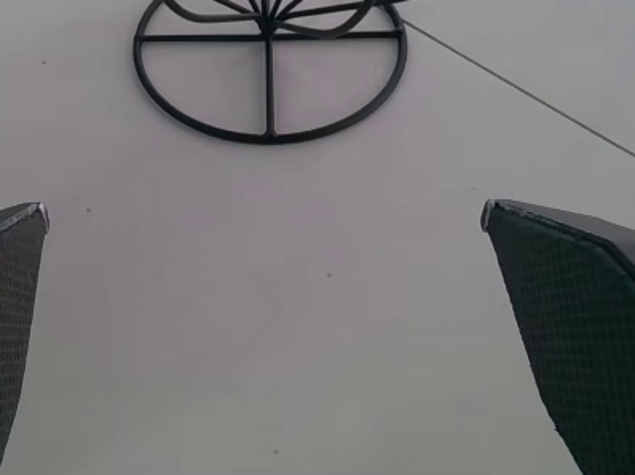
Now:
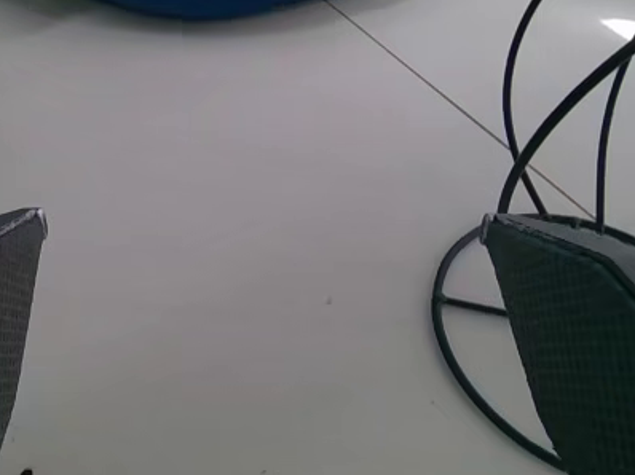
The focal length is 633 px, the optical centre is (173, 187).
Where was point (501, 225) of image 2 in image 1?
on the gripper
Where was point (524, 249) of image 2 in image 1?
on the gripper
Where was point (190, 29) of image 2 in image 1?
out of view
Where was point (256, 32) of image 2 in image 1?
out of view
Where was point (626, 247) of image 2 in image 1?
on the gripper
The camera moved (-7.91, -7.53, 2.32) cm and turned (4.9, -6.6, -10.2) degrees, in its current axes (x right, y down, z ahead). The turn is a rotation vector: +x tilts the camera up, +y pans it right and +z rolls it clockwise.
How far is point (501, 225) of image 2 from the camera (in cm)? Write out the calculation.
Same point in image 1: it moves with the camera, so can't triangulate
Depth by eye ≈ 9.7 cm
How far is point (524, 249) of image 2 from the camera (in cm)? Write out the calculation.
Same point in image 1: it moves with the camera, so can't triangulate
Depth by eye ≈ 9.1 cm
